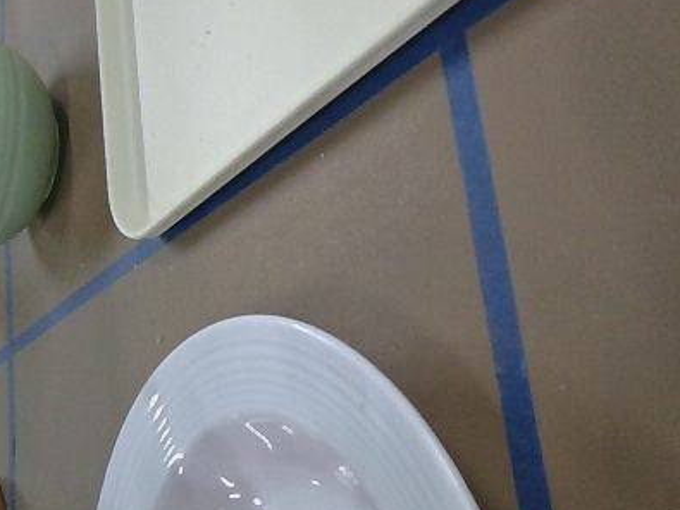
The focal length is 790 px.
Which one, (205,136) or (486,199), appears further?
(205,136)

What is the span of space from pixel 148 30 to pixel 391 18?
17.9 centimetres

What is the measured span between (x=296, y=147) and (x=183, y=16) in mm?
113

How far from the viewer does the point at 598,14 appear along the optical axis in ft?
0.640

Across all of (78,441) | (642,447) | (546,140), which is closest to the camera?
(642,447)

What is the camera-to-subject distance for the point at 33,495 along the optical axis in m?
0.466

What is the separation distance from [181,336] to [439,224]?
6.14 inches

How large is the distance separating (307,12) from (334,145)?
51 mm

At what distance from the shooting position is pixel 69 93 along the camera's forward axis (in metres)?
0.472

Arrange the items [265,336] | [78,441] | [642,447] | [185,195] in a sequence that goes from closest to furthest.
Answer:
[642,447], [265,336], [185,195], [78,441]

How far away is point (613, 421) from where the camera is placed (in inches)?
7.06

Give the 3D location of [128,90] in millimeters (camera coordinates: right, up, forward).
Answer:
(-102, 79, 392)

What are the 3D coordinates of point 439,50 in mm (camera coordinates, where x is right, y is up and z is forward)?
(29, 59, 236)

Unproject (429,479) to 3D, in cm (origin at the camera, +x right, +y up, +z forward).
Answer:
(2.0, -5.1, 17.7)

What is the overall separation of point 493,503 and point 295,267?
0.374 feet

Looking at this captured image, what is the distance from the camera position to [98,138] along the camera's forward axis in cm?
43.4

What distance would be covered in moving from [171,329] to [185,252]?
0.035 m

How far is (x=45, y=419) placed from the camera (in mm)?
462

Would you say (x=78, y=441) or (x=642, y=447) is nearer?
(x=642, y=447)

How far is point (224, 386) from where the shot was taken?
0.248 m

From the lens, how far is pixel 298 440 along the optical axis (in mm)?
230

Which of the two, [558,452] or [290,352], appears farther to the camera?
[290,352]

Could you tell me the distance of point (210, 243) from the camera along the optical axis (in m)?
0.330
